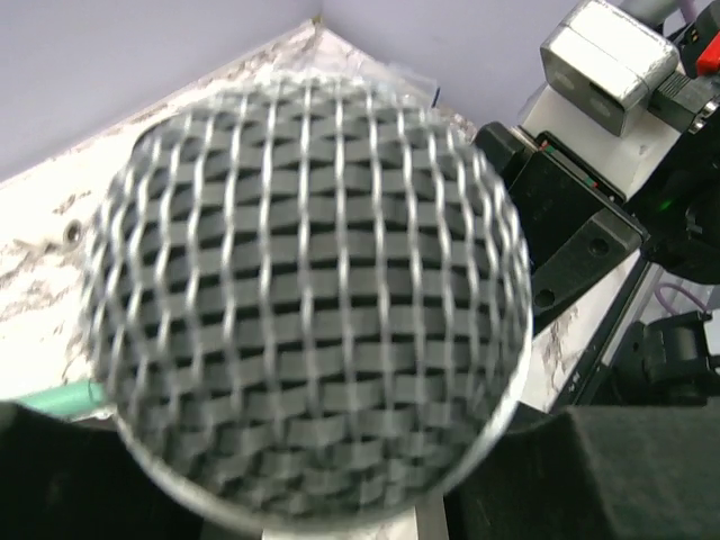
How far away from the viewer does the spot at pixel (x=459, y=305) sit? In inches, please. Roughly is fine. Approximately 2 in.
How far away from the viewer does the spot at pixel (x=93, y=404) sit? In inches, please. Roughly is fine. Approximately 17 in.
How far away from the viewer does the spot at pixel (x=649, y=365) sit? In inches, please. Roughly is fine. Approximately 18 in.
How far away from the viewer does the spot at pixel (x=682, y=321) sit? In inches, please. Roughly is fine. Approximately 17 in.
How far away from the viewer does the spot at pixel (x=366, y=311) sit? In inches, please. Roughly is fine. Approximately 2 in.
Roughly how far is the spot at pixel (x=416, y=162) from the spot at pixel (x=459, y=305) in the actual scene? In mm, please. Straight line: 21 mm.
